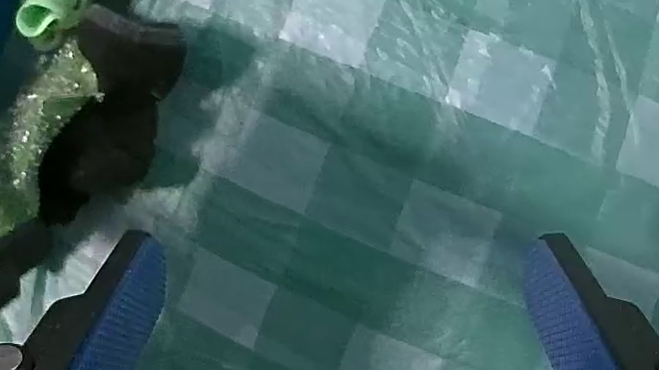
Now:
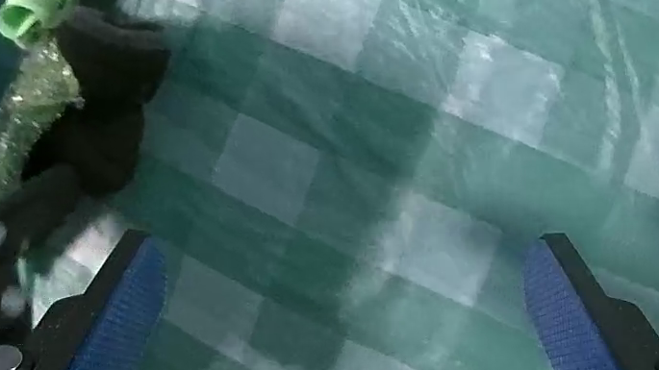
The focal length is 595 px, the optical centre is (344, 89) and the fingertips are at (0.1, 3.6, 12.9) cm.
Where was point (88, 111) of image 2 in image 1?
[107, 104]
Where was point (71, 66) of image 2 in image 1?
[90, 62]
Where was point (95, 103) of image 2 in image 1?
[114, 95]
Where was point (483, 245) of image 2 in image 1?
[483, 228]
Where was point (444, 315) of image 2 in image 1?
[450, 296]
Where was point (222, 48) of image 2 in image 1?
[233, 47]
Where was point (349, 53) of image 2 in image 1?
[354, 51]
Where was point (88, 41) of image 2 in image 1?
[107, 36]
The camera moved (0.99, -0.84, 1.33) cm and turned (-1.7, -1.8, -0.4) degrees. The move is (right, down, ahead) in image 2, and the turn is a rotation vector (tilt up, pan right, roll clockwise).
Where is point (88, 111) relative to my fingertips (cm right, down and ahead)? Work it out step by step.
Same point in image 1: (107, 104)
Lens distortion: too large to triangulate
Depth: about 20.4 cm
Right of the camera: about -9.4 cm
Down from the camera: about 0.8 cm
From the fingertips = (right, down, depth) - fingertips = (-9.4, 0.8, 20.4) - (0.1, 3.6, 12.9) = (-9.5, -2.8, 7.5) cm
If I closed now, would that point be between the fingertips? no
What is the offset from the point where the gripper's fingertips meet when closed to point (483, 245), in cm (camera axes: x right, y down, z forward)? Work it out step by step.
Same point in image 1: (483, 228)
Lens distortion: small
Corrected for the turn = (483, 228) rotated by (1.7, 1.8, 0.4) degrees = (501, 212)
Disparity in y = 212 - 245 = -33 px
Pixels from centre = 212 - 89 = 123 px
Depth = (focal length * move down - pixels from centre * move ahead) / disparity = (595 * (-0.84) - 123 * 1.33) / (-33) = (-499.8 - 163.59) / (-33) = -663.39 / (-33) = 20.1 cm
Right of the camera: about 4.9 cm
Down from the camera: about 5.5 cm
From the fingertips = (right, down, depth) - fingertips = (4.9, 5.5, 20.1) - (0.1, 3.6, 12.9) = (4.8, 1.9, 7.2) cm
If I closed now, would that point be between the fingertips? no
